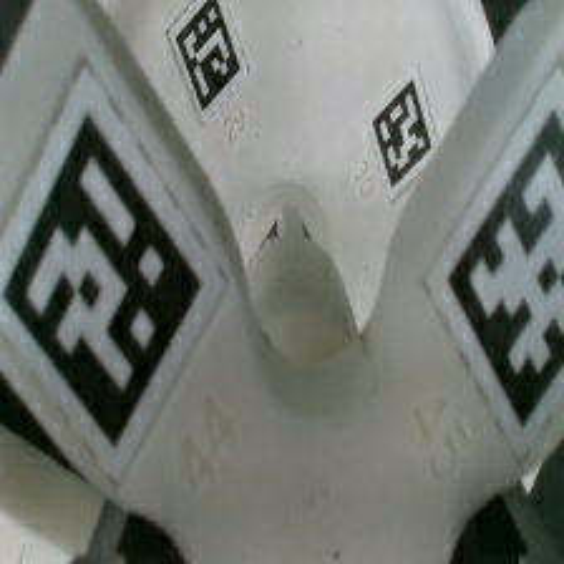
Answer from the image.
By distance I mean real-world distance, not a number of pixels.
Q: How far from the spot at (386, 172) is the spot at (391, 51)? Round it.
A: roughly 0.03 m
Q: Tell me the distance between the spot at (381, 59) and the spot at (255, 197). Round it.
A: roughly 0.07 m
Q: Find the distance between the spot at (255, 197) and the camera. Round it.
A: roughly 0.19 m
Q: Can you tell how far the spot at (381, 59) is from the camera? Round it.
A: roughly 0.18 m
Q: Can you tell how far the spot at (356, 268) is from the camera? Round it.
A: roughly 0.19 m
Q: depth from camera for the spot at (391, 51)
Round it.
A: roughly 0.18 m
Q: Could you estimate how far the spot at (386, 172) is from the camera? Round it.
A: roughly 0.19 m
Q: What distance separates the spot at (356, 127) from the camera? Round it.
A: roughly 0.18 m
